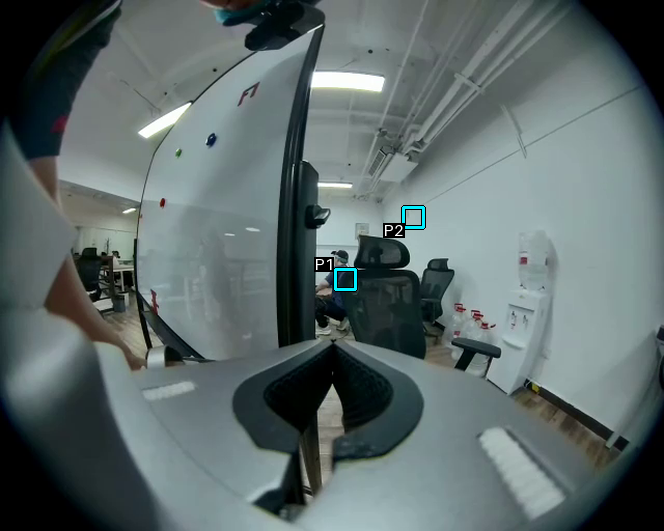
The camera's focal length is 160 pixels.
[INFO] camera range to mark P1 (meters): 0.7
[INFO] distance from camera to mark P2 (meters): 3.0
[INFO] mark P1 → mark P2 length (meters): 3.0
